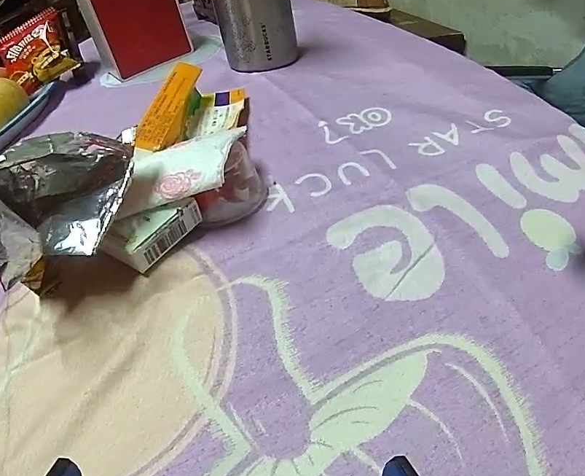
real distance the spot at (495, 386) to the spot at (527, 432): 23 mm.
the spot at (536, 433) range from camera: 140 mm.
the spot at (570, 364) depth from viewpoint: 159 mm.
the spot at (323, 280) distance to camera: 207 mm.
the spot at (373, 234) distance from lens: 226 mm.
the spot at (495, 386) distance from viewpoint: 157 mm.
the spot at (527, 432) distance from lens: 141 mm.
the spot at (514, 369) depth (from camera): 161 mm.
